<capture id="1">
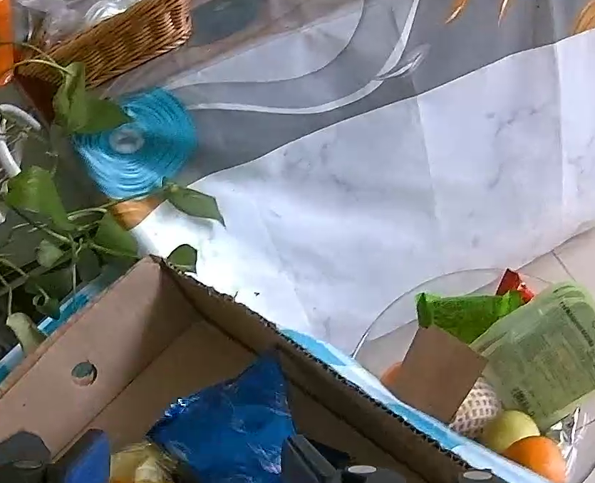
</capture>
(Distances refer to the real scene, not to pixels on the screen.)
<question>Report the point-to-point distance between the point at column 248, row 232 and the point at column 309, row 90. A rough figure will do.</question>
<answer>about 16 cm</answer>
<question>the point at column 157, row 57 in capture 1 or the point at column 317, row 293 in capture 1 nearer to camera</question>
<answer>the point at column 157, row 57 in capture 1</answer>
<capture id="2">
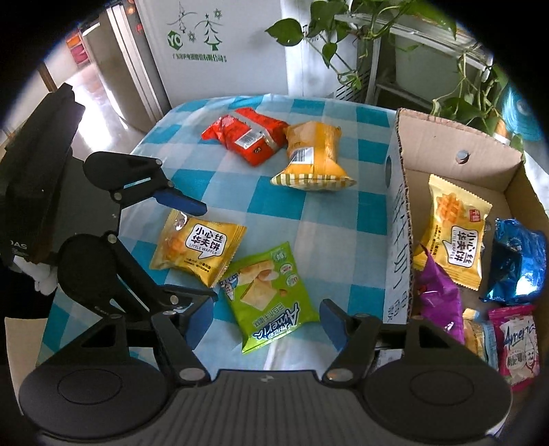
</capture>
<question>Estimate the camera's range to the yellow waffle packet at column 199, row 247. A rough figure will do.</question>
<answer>about 23 cm</answer>
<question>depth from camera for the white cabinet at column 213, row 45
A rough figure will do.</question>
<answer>about 41 cm</answer>
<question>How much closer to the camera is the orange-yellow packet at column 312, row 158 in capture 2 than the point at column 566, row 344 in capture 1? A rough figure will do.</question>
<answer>21 cm</answer>
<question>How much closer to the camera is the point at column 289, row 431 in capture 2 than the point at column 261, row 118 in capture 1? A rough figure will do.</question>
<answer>42 cm</answer>
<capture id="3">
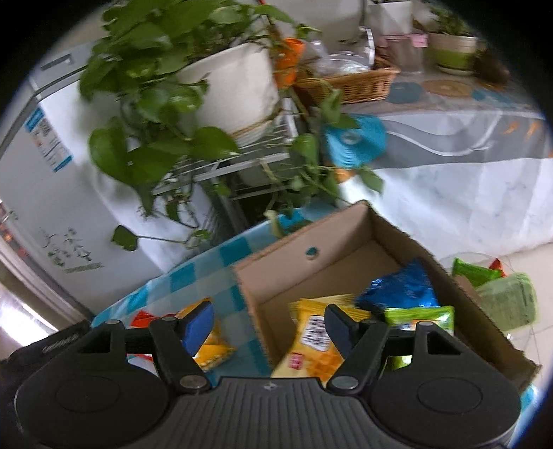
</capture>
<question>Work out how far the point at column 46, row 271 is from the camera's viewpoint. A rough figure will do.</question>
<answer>about 57 cm</answer>
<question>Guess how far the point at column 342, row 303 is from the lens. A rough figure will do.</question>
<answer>about 25 cm</answer>
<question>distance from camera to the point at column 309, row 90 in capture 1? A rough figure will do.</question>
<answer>about 46 cm</answer>
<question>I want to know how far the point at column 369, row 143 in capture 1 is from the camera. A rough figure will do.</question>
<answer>about 51 cm</answer>
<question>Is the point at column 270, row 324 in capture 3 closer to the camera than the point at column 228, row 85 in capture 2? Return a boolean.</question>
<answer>true</answer>
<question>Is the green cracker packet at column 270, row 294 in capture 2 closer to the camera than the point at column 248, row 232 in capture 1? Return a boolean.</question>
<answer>true</answer>
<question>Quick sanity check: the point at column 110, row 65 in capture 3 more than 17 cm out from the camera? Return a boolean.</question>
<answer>true</answer>
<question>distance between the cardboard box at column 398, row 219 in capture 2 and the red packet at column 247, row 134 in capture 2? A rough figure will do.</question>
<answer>about 21 cm</answer>
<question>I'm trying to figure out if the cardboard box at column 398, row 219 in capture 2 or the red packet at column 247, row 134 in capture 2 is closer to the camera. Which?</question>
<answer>the cardboard box</answer>
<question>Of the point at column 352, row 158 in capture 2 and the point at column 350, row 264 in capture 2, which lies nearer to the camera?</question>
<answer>the point at column 350, row 264 in capture 2</answer>
